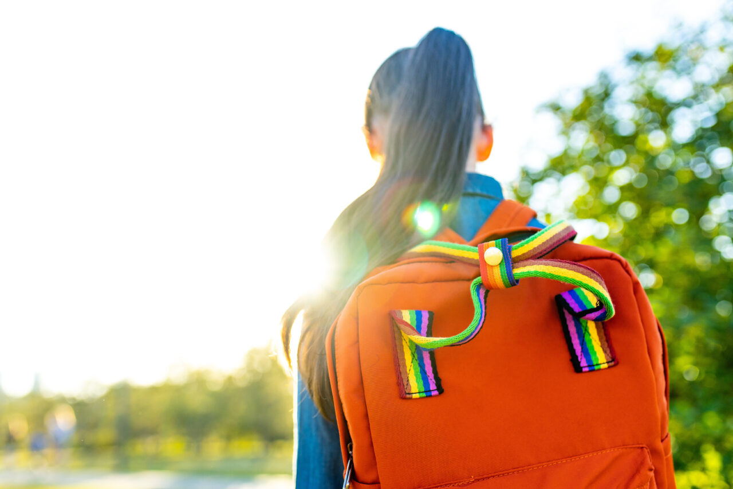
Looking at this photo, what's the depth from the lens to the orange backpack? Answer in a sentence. The orange backpack lies at roughly 59.8 cm from the camera.
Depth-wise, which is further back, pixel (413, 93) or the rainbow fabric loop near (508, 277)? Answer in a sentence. Between pixel (413, 93) and the rainbow fabric loop near (508, 277), the one lying at greater depth is pixel (413, 93).
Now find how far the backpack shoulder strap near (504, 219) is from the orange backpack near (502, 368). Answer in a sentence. The real-world distance between the orange backpack near (502, 368) and the backpack shoulder strap near (504, 219) is approximately 16.1 cm.
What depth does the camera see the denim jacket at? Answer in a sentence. The denim jacket is at a depth of 67.6 cm.
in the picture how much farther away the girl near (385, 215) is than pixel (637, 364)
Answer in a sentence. Depth-wise, the girl near (385, 215) exceeds pixel (637, 364) by 9.9 cm.
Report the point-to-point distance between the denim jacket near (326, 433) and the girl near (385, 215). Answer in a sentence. Between the denim jacket near (326, 433) and the girl near (385, 215), the distance is 21.6 cm.
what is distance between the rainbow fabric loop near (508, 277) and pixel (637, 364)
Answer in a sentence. The vector from the rainbow fabric loop near (508, 277) to pixel (637, 364) has a length of 13.7 cm.
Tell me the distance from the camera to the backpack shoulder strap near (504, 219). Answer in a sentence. The backpack shoulder strap near (504, 219) lies at roughly 69.4 cm from the camera.
